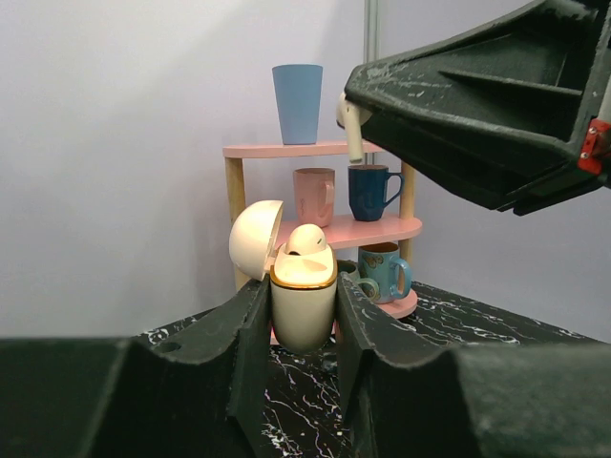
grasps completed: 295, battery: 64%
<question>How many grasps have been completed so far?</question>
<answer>295 grasps</answer>
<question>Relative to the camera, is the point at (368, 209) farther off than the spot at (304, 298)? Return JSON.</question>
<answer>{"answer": true}</answer>
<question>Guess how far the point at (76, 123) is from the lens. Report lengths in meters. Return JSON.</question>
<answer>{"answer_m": 0.600}</answer>
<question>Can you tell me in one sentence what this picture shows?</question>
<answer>A dark gripper holds a small white and tan object with an open rounded lid, in front of a pink-shelved rack of cups and mugs on a black speckled surface.</answer>
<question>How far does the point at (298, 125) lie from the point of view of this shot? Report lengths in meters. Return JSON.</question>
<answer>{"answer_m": 0.644}</answer>
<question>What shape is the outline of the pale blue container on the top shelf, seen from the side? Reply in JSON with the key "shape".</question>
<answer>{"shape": "tapered, wider at the top"}</answer>
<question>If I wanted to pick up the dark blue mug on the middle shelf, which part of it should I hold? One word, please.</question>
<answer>Handle</answer>
